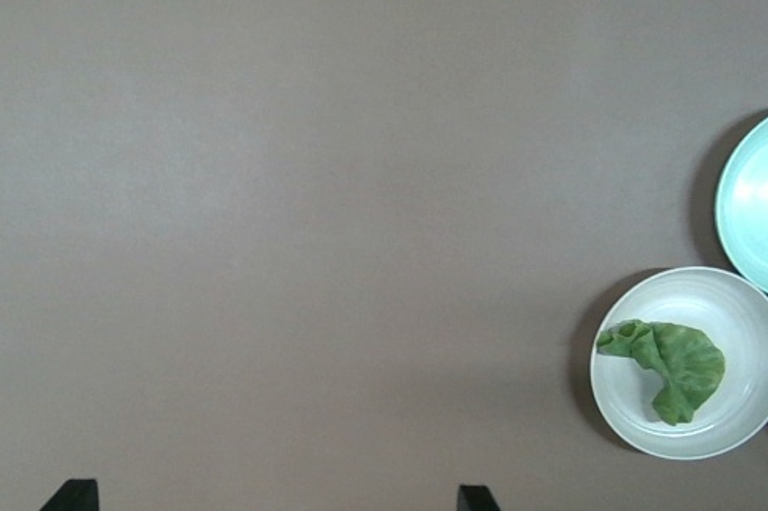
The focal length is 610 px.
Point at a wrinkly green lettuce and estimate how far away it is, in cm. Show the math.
Pixel: (676, 350)
Edge pixels: (630, 319), (705, 400)
Apparent size = √((705 - 630)² + (400 - 319)²) = 110 px
Physical size ≈ 11.6 cm
Depth = focal length · physical size / apparent size = 610 · 11.6 / 110 = 64.3 cm
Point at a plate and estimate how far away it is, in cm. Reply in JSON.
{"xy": [767, 184], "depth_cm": 59.8}
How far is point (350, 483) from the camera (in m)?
0.66
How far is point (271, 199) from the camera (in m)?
0.63
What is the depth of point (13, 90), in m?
0.63
